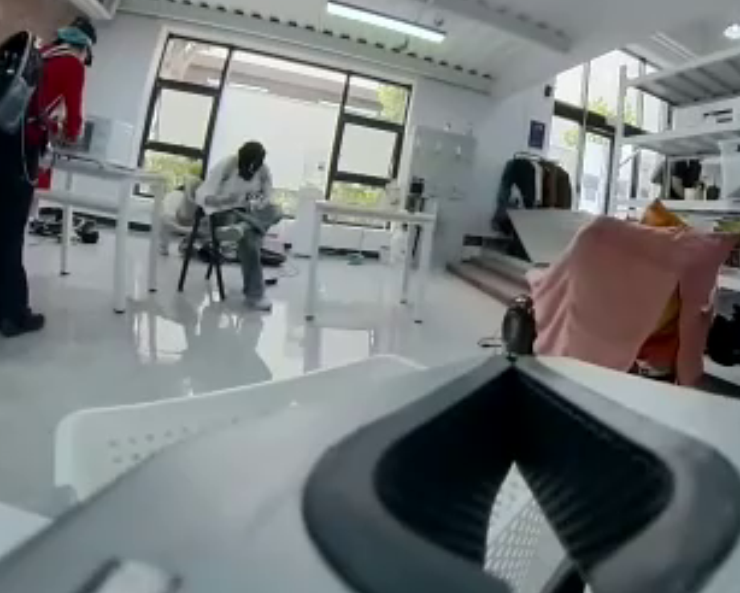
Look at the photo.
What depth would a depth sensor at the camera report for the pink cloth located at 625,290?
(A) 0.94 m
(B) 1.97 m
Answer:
A
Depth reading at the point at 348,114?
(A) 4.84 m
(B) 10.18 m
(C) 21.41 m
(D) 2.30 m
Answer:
A
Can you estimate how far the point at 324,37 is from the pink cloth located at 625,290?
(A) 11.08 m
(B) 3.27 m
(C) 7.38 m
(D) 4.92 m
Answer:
D
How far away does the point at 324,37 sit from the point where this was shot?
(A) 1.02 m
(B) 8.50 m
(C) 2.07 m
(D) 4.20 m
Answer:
D
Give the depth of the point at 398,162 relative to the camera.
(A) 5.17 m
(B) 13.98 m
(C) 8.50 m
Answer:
A
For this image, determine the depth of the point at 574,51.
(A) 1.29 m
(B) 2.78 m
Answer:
B
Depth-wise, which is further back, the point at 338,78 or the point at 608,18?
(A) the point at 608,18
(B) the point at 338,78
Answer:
B
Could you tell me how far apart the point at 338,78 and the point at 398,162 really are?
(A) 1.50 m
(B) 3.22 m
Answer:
A
